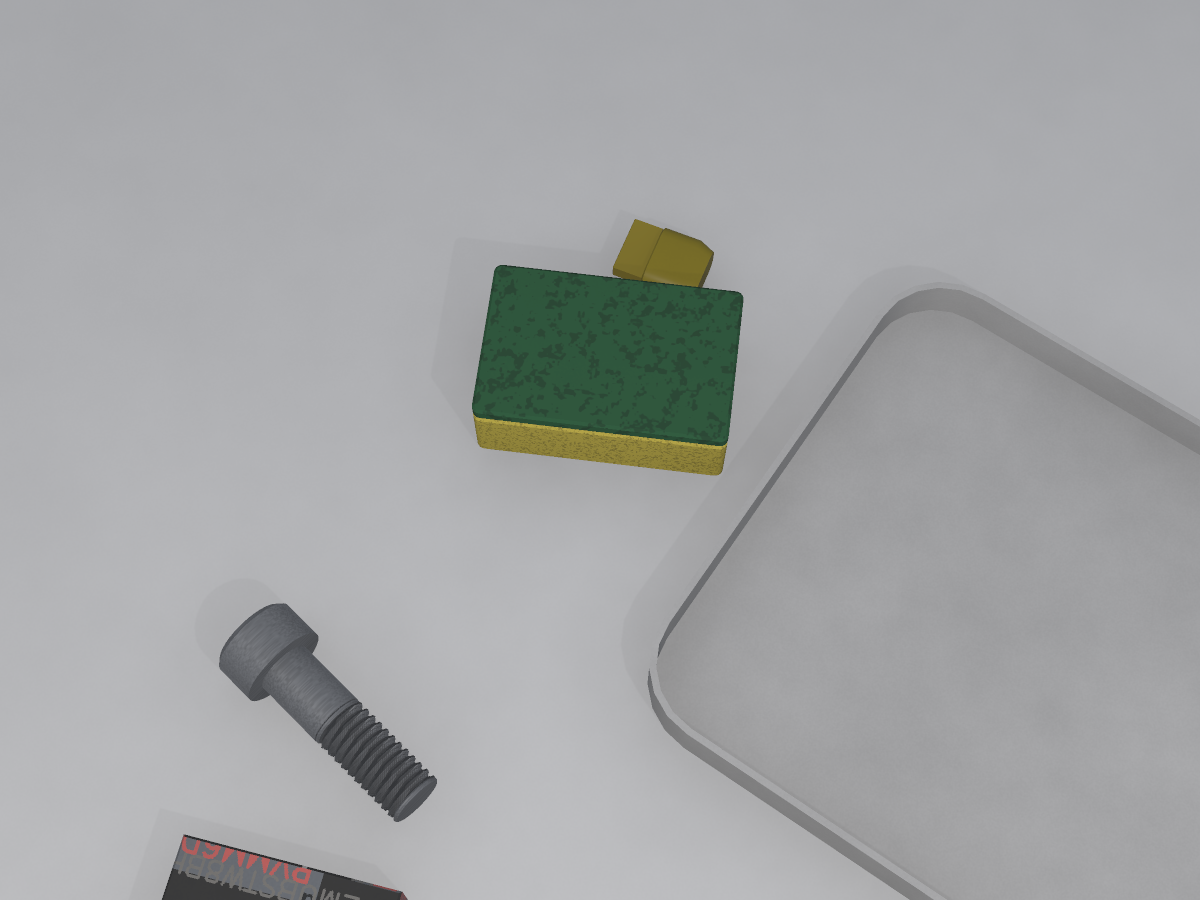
Input: Test: the sponge at x=607, y=370 width greater than 0.06 m?
Output: yes
Input: What's the depth to the sponge at x=607, y=370? I need it in meters.
Output: 0.627 m
Input: So how far is the plug at x=663, y=256 from the bolt at x=322, y=706? I need it in meters.
Output: 0.206 m
